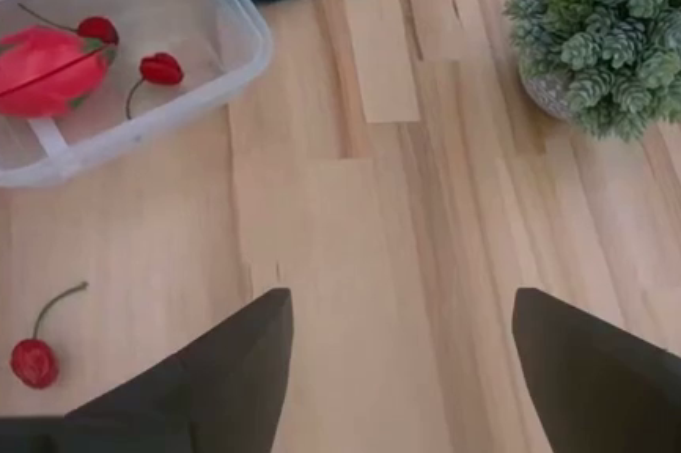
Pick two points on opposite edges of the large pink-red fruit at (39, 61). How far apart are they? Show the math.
True span ≈ 5.1 cm
Endpoints: (25, 117), (48, 27)
Span in pixels = √((48 − 25)² + (117 − 27)²) = 93 px
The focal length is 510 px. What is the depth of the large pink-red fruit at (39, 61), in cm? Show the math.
Depth = focal length × true span / span in pixels = 510 × 5.1 / 93 = 28.0 cm
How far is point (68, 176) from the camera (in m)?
0.292
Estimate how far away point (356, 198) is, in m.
0.340
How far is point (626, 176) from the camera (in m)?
0.398
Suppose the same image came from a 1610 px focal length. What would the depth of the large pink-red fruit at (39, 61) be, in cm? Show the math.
Depth = focal length × true span / span in pixels = 1610 × 5.1 / 93 = 88.3 cm
